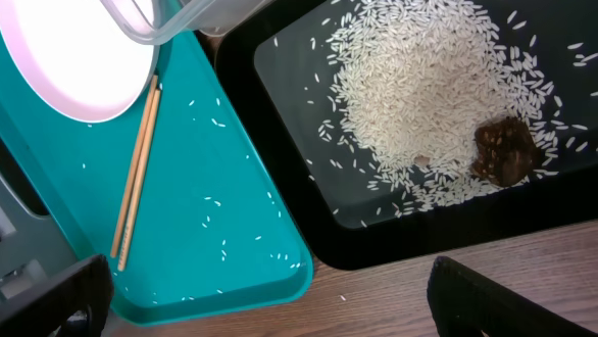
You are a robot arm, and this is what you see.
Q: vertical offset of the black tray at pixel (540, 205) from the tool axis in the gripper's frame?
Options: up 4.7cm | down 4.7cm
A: down 4.7cm
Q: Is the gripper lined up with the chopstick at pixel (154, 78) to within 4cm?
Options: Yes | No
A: No
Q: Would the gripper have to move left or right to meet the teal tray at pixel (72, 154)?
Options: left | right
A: left
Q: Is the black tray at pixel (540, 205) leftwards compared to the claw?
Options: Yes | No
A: No
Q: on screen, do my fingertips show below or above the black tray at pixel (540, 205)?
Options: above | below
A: below
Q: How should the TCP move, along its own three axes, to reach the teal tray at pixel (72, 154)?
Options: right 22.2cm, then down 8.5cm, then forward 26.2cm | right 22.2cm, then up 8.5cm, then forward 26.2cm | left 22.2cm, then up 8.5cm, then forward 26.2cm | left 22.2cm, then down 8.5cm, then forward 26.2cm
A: left 22.2cm, then down 8.5cm, then forward 26.2cm
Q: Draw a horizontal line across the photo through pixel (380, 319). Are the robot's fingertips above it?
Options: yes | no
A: yes
